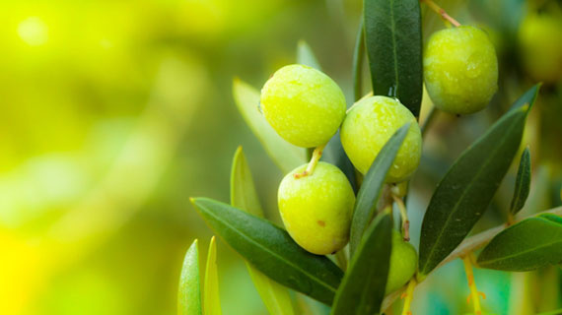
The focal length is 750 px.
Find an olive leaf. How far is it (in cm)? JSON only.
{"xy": [470, 186], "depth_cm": 17.3}
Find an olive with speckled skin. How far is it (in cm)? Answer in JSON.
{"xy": [317, 208], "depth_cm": 18.5}
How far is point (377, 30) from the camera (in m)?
0.20
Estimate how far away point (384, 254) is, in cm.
15.7
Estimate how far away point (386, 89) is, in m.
0.20
